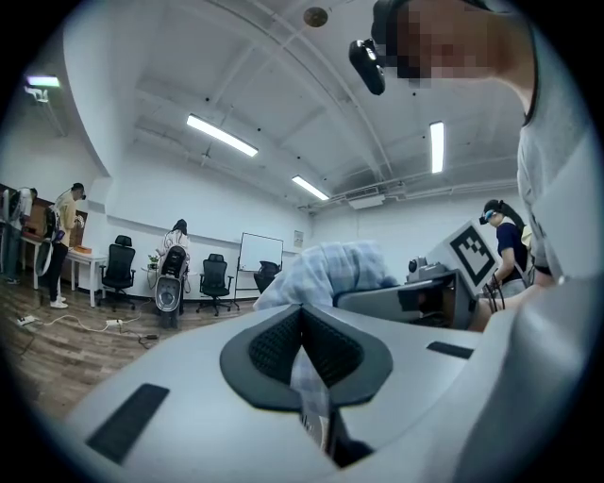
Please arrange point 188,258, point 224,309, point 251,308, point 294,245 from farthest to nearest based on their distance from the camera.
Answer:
point 294,245
point 251,308
point 224,309
point 188,258

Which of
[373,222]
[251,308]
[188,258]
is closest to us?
[188,258]

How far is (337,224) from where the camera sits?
4.55 metres

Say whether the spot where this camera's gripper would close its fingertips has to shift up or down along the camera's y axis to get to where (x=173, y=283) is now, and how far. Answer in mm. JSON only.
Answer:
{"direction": "down", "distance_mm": 539}

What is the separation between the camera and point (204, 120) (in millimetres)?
1380

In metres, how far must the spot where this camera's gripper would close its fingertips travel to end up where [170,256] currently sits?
2.16

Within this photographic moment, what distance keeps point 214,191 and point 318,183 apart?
2.66 metres

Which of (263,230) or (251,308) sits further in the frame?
(263,230)

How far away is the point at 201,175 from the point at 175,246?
1988 millimetres

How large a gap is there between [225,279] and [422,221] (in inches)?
193.61

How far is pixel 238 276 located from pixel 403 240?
4.12m

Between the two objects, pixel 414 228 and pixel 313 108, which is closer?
pixel 313 108

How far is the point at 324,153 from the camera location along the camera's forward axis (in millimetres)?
2779

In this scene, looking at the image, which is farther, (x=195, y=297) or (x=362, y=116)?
(x=195, y=297)

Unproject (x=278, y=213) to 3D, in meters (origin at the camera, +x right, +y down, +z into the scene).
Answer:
(-0.647, -0.746, 4.205)

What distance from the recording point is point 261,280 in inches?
57.08

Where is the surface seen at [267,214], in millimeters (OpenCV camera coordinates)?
(-926, -673, 3922)

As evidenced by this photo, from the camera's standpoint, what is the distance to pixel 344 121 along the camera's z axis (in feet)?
6.02

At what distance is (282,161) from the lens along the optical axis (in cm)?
300.4

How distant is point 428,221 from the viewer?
2782 mm

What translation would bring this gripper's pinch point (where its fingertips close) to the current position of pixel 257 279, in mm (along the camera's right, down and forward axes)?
(-497, 415, 1430)

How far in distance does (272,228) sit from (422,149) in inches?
165.28

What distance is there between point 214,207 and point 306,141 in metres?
2.42

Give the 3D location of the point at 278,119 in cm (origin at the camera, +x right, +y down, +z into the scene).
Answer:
(-37.0, -205.3, 201.6)

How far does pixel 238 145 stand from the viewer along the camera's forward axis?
1.88m

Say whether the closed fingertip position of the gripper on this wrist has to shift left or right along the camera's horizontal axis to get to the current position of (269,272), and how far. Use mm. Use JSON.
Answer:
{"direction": "left", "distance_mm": 325}

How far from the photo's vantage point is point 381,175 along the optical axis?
114.77 inches
